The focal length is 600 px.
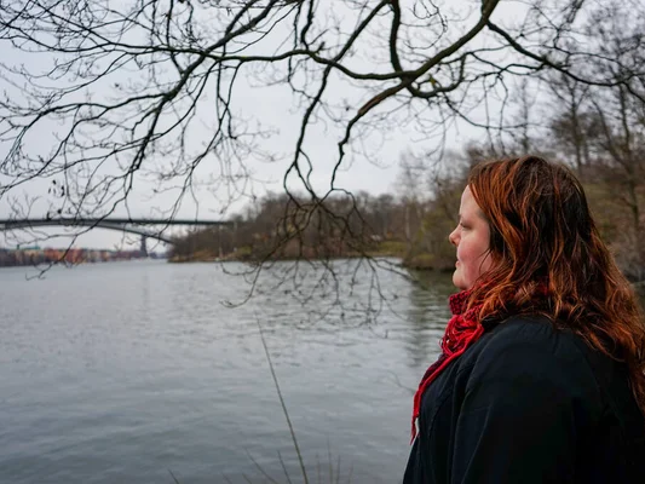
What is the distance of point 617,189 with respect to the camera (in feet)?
65.8

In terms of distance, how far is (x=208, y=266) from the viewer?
7160 centimetres

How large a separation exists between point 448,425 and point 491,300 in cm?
28

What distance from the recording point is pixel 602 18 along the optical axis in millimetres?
4712

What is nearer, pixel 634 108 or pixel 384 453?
pixel 634 108

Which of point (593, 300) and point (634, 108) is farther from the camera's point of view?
point (634, 108)

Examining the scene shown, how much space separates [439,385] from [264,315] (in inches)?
752

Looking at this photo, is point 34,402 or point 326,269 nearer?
point 326,269

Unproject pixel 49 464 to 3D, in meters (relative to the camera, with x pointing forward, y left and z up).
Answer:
(7.60, 3.47, -2.82)

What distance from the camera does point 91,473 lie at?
23.8ft

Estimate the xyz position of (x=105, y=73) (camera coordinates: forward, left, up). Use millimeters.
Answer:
(3547, 1284, 1001)

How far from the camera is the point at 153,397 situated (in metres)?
10.3

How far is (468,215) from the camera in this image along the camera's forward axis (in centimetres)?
141

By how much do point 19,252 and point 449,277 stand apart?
2603 cm

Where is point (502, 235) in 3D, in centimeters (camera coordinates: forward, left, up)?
(132, -40, 1)

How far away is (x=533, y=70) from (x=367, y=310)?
2362mm

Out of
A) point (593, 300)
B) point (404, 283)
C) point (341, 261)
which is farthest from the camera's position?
point (404, 283)

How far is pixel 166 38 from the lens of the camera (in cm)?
370

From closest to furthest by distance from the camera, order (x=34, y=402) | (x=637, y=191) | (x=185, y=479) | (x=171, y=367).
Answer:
(x=185, y=479) → (x=34, y=402) → (x=171, y=367) → (x=637, y=191)

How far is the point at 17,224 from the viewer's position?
353cm

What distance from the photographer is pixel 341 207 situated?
528 cm

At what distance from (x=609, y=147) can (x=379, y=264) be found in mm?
15553

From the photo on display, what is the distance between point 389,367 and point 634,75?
8075 millimetres
